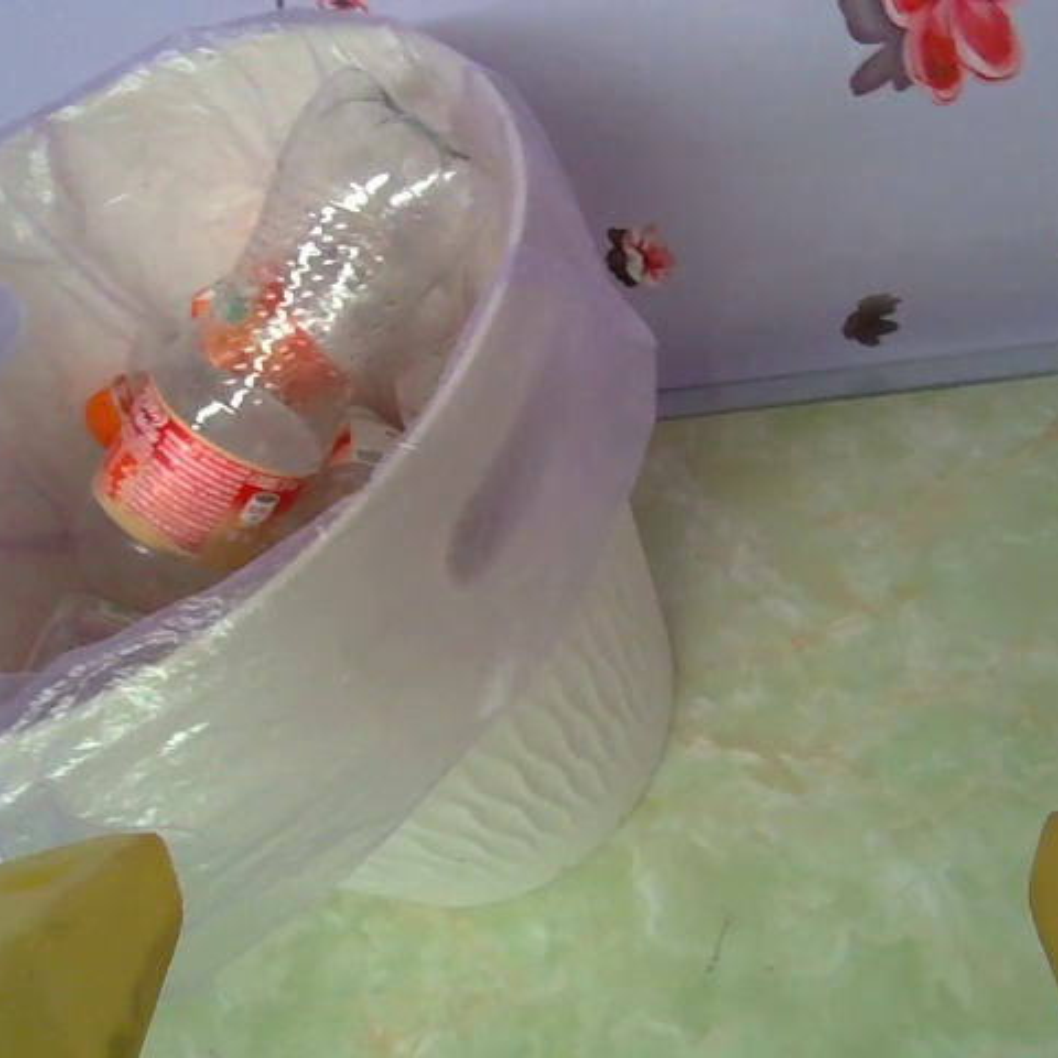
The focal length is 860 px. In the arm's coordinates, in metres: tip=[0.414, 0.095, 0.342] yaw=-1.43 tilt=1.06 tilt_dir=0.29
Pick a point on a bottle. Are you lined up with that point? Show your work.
Bottle: pixel (234, 419)
Where the gripper would land if lowered straight down: (814, 1053)
Error right in the picture ≈ -0.140 m
Error up in the picture ≈ 0.167 m
Picture right, in the arm's axes = (cos(yaw), sin(yaw)) = (cos(-1.43), sin(-1.43)) = (0.140, -0.990)
Picture up, in the arm's axes = (-sin(yaw), cos(yaw)) = (0.990, 0.140)
Move = error right × picture right + error up × picture up = -0.140 × (0.140, -0.990) + 0.167 × (0.990, 0.140) = (0.146, 0.162) m
Goal = tip + move = (0.414, 0.095) + (0.146, 0.162) = (0.560, 0.257) m
Length of the move = √(0.146² + 0.162²) = 0.218 m
Lined up (within 0.02 m)? 0.218 ≥ 0.02, so no
